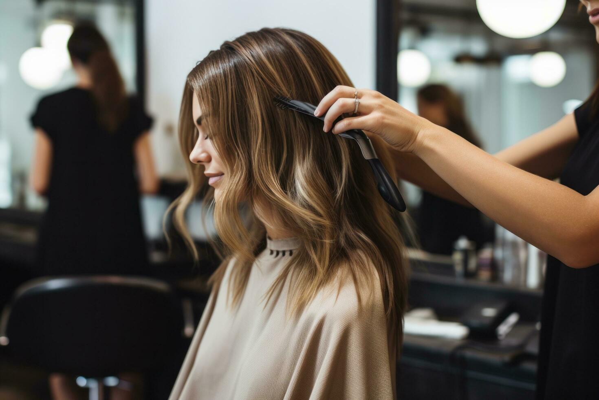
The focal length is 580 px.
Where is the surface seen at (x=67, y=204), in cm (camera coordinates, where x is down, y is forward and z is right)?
(2, 254, -101)

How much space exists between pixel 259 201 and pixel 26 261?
8.83ft

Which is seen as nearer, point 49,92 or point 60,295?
point 60,295

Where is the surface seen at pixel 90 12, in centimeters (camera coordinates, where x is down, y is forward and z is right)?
(-120, 374, -134)

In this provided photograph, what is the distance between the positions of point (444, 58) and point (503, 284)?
0.86 metres

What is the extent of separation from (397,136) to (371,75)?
138cm

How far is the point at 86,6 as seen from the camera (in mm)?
3764

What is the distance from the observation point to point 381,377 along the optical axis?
38.4 inches

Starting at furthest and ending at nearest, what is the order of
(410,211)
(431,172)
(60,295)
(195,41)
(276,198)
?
(195,41), (410,211), (60,295), (431,172), (276,198)

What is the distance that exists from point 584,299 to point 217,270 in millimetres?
773

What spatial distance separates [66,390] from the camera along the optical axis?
101 inches

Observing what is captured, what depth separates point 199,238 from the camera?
9.99 ft

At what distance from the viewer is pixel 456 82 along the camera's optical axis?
2.18 m

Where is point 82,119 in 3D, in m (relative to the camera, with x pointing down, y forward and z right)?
(-0.35, 2.50, -0.93)

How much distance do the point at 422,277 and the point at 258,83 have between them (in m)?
1.35

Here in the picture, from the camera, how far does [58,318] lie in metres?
1.91

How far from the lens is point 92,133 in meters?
2.52

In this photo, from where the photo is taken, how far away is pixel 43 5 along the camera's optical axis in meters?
4.05

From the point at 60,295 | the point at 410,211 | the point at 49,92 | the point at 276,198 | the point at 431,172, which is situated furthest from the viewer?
the point at 49,92

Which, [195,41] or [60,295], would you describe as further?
[195,41]

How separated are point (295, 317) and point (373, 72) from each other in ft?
4.58

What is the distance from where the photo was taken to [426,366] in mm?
1736

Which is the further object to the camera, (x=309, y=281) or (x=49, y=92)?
(x=49, y=92)
